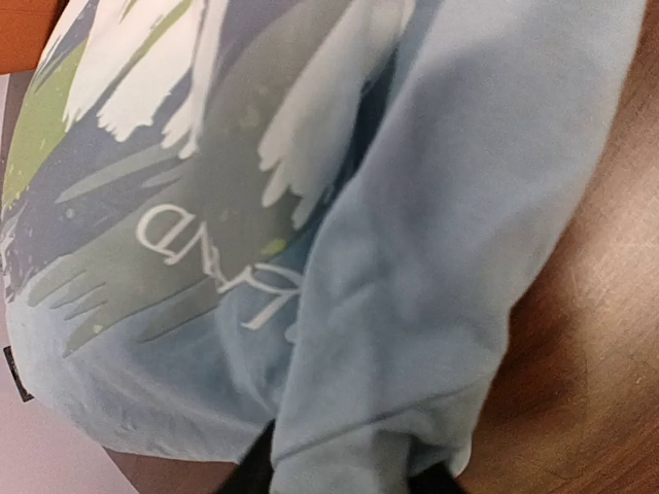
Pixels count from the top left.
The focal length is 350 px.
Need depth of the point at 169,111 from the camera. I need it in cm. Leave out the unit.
11.4
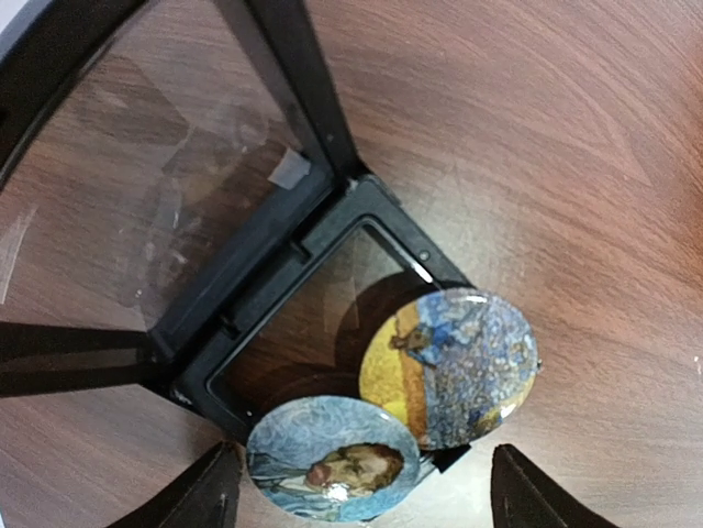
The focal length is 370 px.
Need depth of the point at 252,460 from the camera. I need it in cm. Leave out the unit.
8.0
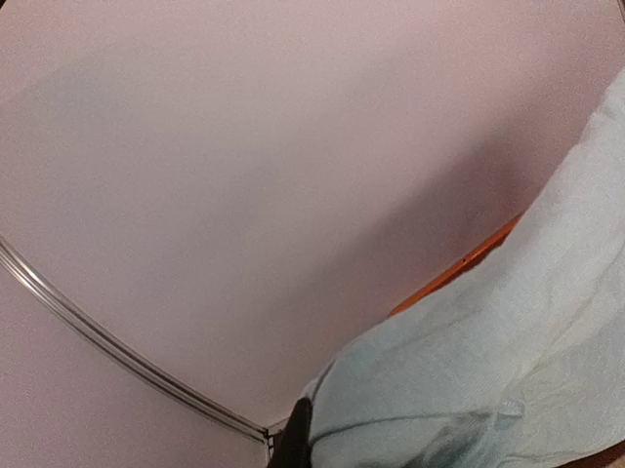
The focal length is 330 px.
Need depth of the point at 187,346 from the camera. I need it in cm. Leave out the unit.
56.6
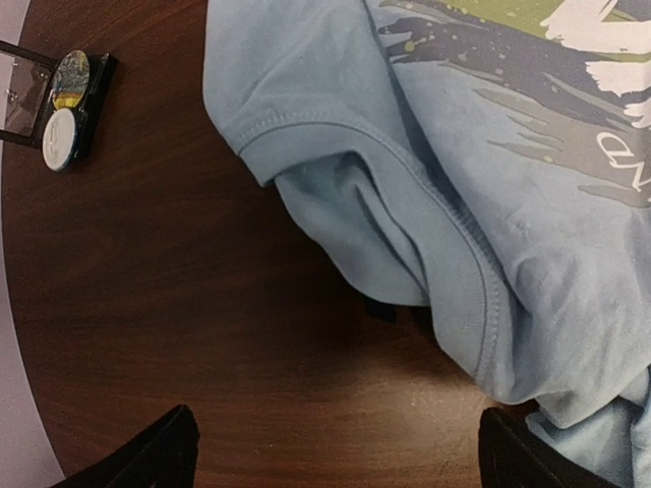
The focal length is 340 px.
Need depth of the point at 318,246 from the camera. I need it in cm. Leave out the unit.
14.9
